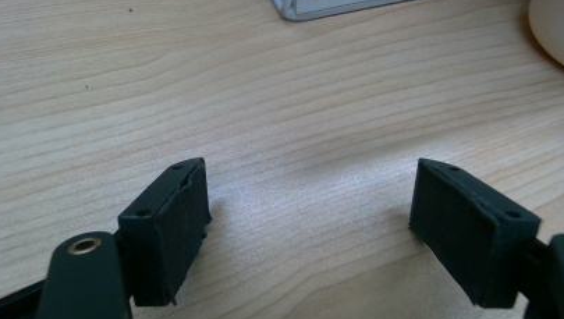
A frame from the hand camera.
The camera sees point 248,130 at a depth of 0.124 m.
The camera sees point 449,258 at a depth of 0.076 m.
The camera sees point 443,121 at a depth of 0.127 m.
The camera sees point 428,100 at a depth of 0.133 m.
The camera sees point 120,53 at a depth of 0.146 m.
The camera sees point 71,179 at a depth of 0.113 m.
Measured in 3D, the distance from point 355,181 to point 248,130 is 0.047 m.
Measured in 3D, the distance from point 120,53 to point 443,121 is 0.152 m.
